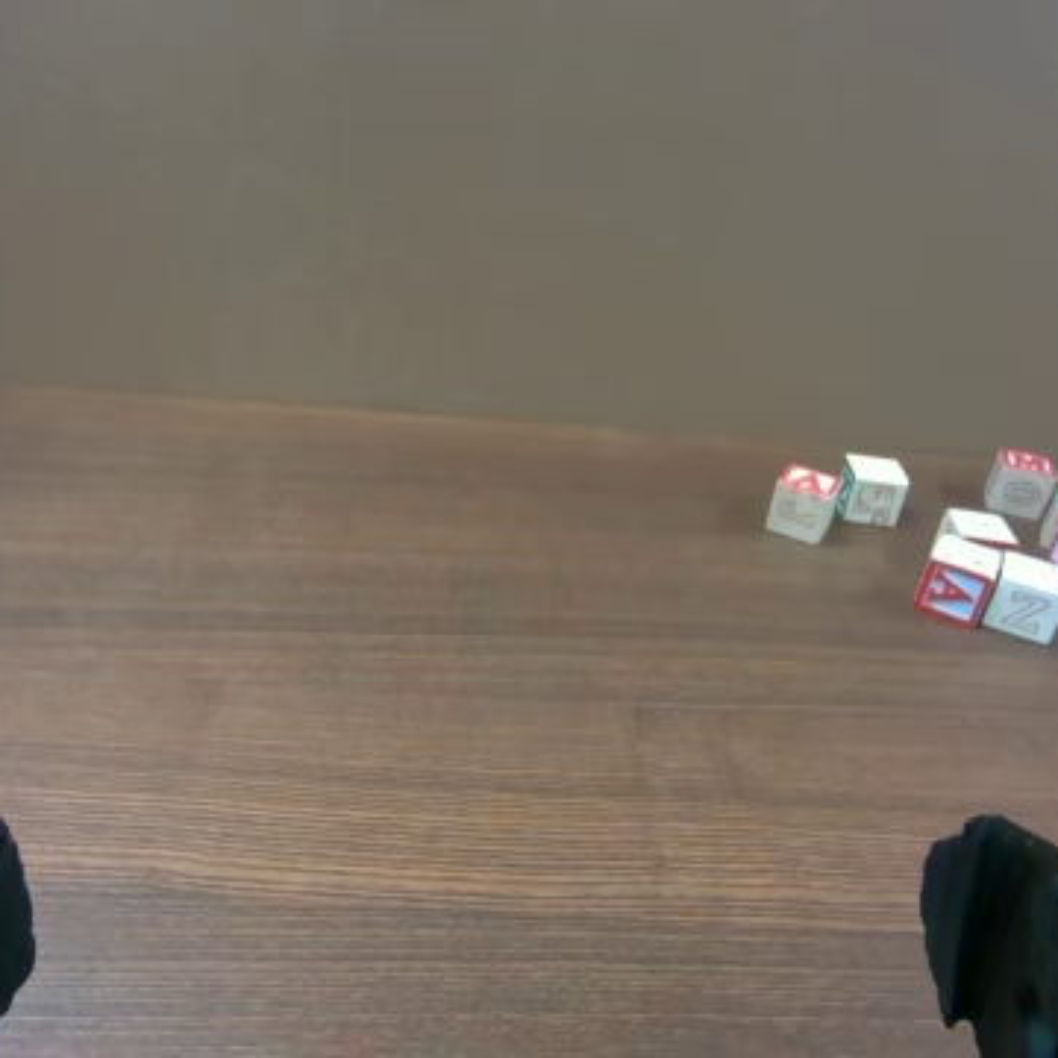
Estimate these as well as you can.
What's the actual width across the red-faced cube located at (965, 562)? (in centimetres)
about 3.1 cm
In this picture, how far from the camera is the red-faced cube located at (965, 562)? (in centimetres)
about 44.9 cm
